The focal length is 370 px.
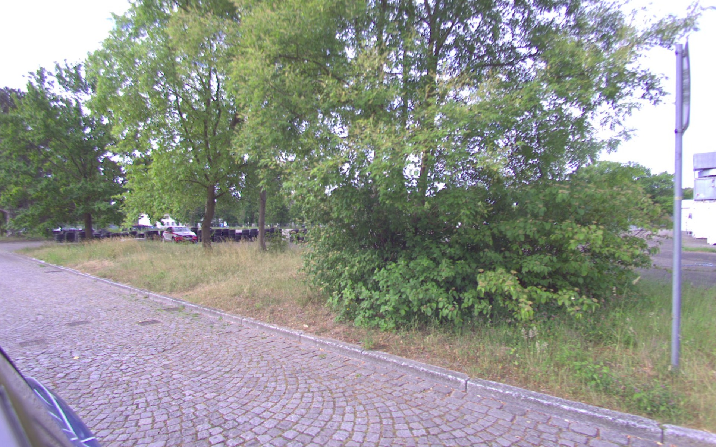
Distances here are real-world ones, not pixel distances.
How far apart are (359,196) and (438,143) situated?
3.66 ft

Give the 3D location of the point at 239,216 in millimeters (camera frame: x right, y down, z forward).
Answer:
(-6131, -281, 20231)

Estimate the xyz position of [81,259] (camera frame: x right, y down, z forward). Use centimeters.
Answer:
(-1126, 150, 1543)

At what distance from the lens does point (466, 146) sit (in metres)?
3.87

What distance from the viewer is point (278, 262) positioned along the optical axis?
1070 cm

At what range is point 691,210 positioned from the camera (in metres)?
3.36

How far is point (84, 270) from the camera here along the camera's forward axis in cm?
1240

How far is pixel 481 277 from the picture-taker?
5075mm

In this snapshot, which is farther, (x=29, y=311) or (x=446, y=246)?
(x=29, y=311)

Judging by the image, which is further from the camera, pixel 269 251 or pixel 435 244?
pixel 269 251

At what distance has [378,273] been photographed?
18.7ft

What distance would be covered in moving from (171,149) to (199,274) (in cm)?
407

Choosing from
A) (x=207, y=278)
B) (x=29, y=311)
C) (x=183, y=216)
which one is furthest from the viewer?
(x=183, y=216)

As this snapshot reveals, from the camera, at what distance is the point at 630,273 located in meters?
5.01

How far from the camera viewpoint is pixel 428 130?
13.8ft

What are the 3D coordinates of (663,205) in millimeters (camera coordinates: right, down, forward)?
(3682, -193, 4396)

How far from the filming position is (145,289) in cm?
886

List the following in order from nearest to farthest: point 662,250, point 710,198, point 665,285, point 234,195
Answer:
point 662,250
point 665,285
point 234,195
point 710,198

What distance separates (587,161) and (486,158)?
2.58m

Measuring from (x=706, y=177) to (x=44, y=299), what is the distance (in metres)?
40.2

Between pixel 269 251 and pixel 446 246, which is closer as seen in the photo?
pixel 446 246

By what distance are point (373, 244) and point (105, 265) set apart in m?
10.9

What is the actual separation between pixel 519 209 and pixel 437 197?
1655 millimetres
